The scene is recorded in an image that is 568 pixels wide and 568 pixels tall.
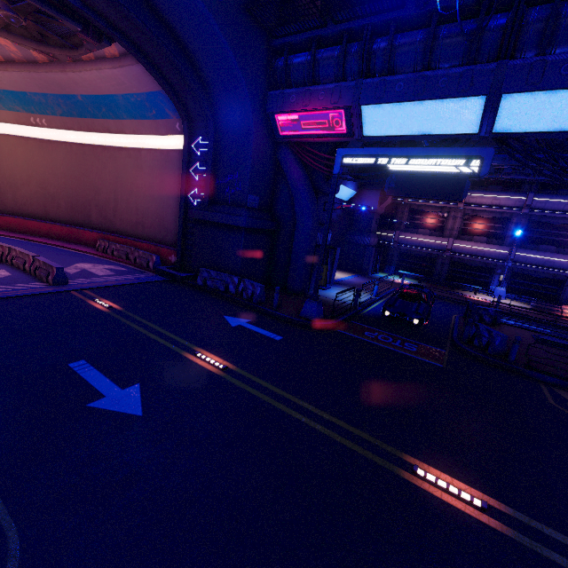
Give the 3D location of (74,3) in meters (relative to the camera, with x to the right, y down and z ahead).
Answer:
(-8.25, -11.05, 11.21)

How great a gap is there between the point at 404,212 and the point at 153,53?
25.8 meters

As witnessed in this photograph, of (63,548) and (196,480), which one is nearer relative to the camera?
(63,548)

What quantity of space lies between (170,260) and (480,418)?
708 inches

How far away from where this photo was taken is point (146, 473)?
4.65 metres

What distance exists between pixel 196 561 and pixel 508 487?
571cm

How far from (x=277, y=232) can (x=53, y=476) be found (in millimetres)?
14657

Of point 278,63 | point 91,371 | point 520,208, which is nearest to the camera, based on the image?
point 91,371

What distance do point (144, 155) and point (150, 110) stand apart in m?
3.06

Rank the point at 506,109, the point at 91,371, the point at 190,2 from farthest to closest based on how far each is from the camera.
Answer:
the point at 190,2, the point at 506,109, the point at 91,371

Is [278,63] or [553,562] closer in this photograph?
[553,562]

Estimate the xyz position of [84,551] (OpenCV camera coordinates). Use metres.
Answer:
(-2.47, 3.32, 3.53)

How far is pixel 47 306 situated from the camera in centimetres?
1045

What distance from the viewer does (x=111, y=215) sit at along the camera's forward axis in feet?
71.6

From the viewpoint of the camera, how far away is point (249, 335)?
10594mm

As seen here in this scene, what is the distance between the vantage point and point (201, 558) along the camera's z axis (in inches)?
143

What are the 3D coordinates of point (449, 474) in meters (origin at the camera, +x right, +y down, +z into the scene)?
(3.23, 3.72, 5.54)

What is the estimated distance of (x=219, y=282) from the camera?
15.2m

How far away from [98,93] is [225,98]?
401 inches

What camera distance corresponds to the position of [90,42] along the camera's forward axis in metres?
12.9

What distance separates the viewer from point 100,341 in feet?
28.1

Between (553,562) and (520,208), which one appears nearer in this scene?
(553,562)

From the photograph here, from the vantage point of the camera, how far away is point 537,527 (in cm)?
472
